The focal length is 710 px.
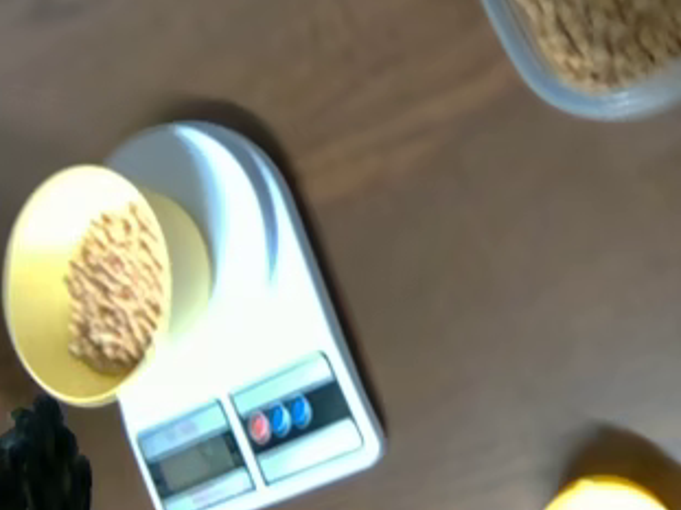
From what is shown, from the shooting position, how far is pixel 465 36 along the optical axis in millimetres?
362

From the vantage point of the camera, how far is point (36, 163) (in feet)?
1.74

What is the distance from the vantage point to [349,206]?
1.297 ft

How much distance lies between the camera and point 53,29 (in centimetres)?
52.6

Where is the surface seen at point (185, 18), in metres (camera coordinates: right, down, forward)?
(-0.100, -0.154, 0.463)

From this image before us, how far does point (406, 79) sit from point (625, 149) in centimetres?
12.4

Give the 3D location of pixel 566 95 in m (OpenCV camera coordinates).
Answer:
(0.088, -0.062, 0.266)

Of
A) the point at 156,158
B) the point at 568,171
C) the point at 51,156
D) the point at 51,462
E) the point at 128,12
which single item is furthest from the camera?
the point at 51,156

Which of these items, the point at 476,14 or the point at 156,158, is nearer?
the point at 476,14

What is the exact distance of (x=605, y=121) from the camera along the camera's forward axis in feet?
1.07

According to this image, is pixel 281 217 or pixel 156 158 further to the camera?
pixel 156 158

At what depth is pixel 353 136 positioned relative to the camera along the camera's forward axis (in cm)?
39.5

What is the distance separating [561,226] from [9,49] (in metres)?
0.44

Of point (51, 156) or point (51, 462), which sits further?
point (51, 156)

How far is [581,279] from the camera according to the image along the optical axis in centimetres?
33.0

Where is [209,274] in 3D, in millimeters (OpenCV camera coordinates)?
(-67, 10, 381)

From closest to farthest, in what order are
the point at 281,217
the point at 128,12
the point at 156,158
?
the point at 281,217 → the point at 156,158 → the point at 128,12

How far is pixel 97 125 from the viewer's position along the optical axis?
19.62 inches

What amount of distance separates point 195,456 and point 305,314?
110 mm

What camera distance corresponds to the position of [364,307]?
389mm

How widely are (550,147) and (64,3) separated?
1.238 feet

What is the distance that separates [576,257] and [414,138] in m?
0.11

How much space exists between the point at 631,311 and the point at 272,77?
24.4cm
